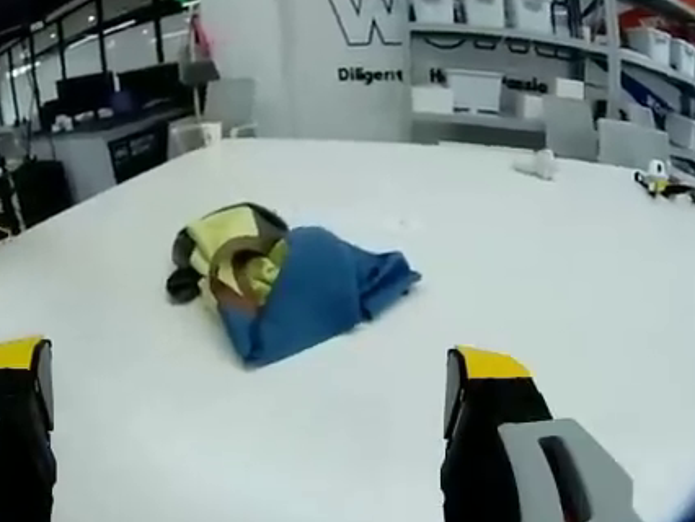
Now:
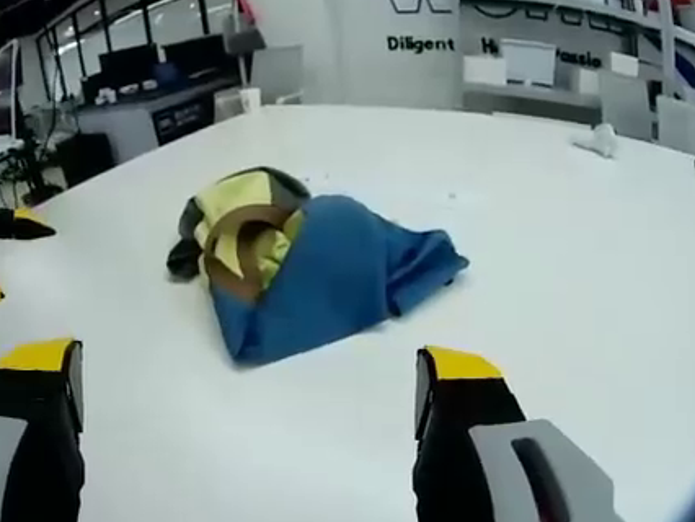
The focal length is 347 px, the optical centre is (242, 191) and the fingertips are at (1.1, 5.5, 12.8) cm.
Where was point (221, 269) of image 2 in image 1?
[225, 290]
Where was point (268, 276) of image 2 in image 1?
[262, 294]
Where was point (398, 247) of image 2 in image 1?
[365, 266]
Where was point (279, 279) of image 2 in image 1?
[272, 296]
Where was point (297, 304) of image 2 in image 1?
[288, 315]
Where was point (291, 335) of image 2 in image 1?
[286, 339]
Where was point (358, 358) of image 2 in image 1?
[343, 357]
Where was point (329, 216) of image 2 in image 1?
[308, 245]
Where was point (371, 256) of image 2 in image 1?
[345, 275]
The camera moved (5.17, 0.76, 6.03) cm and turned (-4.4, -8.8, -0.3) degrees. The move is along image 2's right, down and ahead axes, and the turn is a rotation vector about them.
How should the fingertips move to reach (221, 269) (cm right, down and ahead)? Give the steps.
In image 1: (225, 290)
Lens distortion: small
With the camera's turn undone = (225, 290) rotated by (4.4, 8.8, 0.3) degrees = (278, 262)
Shift in x = 278 - 221 = 57 px
Pixels from centre = 278 - 242 = 36 px
Depth = (focal length * move right - pixels from centre * move ahead) / shift = (347 * 5.17 - 36 * 6.03) / 57 = (1793.99 - 217.08) / 57 = 1576.91 / 57 = 27.7 cm
Right of the camera ≈ -1.8 cm
Down from the camera ≈ 6.3 cm
From the fingertips = (right, down, depth) - fingertips = (-1.8, 6.3, 27.7) - (1.1, 5.5, 12.8) = (-2.9, 0.8, 14.9) cm
Between the fingers? no
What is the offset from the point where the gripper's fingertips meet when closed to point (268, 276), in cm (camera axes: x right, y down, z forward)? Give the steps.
In image 1: (262, 294)
Lens distortion: small
With the camera's turn undone = (262, 294) rotated by (4.4, 8.8, 0.3) degrees = (315, 268)
Shift in x = 315 - 268 = 47 px
Pixels from centre = 315 - 242 = 73 px
Depth = (focal length * move right - pixels from centre * move ahead) / shift = (347 * 5.17 - 73 * 6.03) / 47 = (1793.99 - 440.19) / 47 = 1353.8 / 47 = 28.8 cm
Right of the camera ≈ 2.1 cm
Down from the camera ≈ 7.2 cm
From the fingertips = (right, down, depth) - fingertips = (2.1, 7.2, 28.8) - (1.1, 5.5, 12.8) = (1.0, 1.7, 16.0) cm
Between the fingers? no
